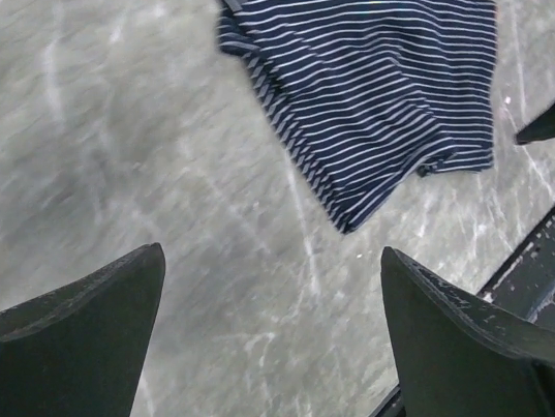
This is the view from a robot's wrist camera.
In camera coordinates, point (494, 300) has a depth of 43.5 cm.
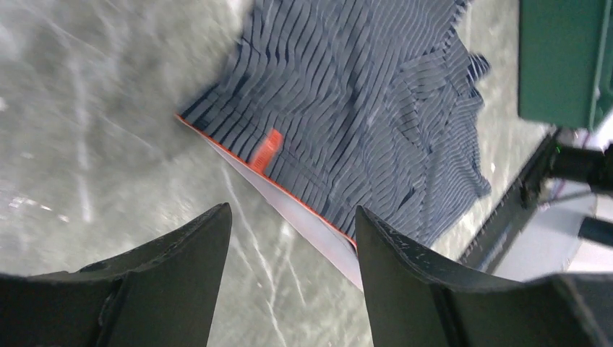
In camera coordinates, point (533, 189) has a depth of 52.4 cm.
